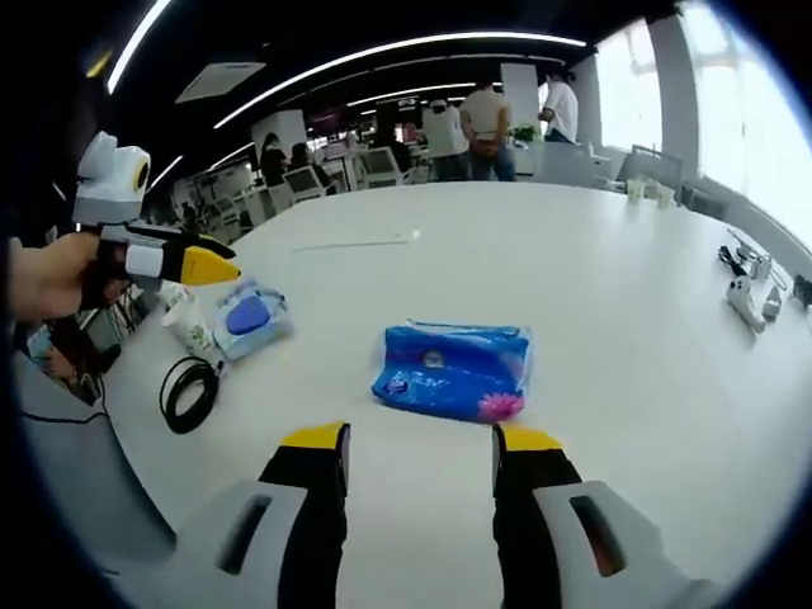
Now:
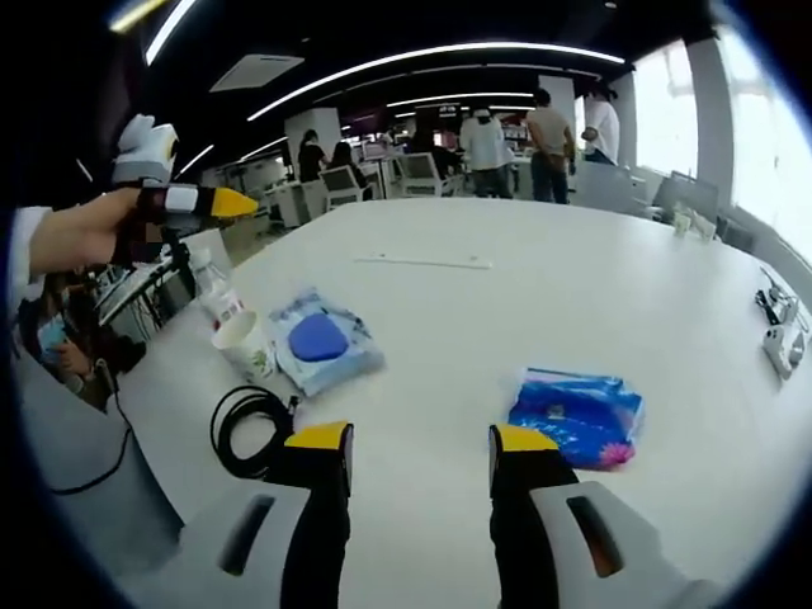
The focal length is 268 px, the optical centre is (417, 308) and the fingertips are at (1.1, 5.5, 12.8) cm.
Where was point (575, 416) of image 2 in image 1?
[456, 365]
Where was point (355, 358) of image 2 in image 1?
[270, 327]
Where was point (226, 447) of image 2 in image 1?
[172, 410]
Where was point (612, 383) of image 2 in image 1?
[509, 333]
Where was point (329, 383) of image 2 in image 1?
[248, 348]
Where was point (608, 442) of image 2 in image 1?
[494, 392]
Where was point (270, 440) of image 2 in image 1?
[199, 398]
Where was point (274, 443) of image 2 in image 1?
[202, 399]
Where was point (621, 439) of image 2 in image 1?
[510, 389]
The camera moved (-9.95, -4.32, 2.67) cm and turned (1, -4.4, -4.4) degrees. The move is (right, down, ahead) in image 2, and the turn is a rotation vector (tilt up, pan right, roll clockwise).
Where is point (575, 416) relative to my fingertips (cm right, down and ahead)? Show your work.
In image 1: (456, 365)
Lens distortion: too large to triangulate
Depth ≈ 20.5 cm
Right of the camera ≈ 14.8 cm
Down from the camera ≈ 10.2 cm
Offset = (right, down, depth) - fingertips = (14.8, 10.2, 20.5) - (1.1, 5.5, 12.8) = (13.7, 4.7, 7.7) cm
Would closing now pinch that exact spot? no
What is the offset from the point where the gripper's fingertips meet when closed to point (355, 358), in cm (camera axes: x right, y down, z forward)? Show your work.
In image 1: (270, 327)
Lens distortion: too large to triangulate
Depth ≈ 30.9 cm
Right of the camera ≈ -7.4 cm
Down from the camera ≈ 6.0 cm
Offset = (right, down, depth) - fingertips = (-7.4, 6.0, 30.9) - (1.1, 5.5, 12.8) = (-8.5, 0.5, 18.1) cm
Would closing now pinch that exact spot? no
